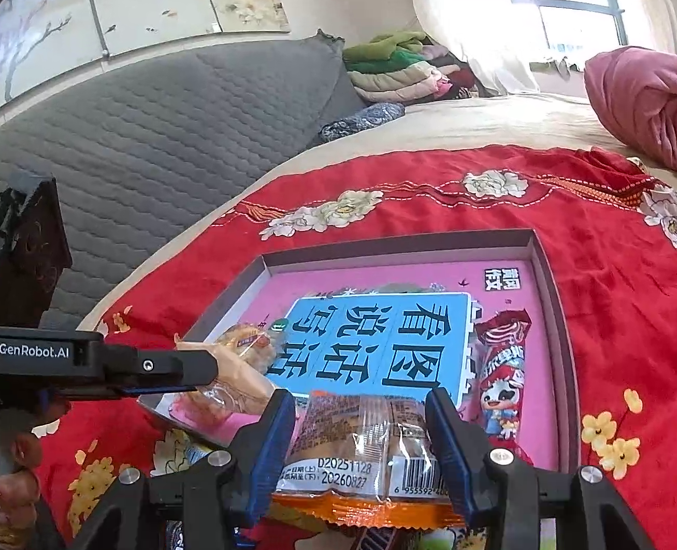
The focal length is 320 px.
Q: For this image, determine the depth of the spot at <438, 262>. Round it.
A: 29cm
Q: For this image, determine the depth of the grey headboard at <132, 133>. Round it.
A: 66cm
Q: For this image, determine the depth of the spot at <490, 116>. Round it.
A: 86cm
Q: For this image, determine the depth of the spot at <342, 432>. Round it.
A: 10cm
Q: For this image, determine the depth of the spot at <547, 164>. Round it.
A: 38cm
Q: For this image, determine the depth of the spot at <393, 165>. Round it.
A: 57cm
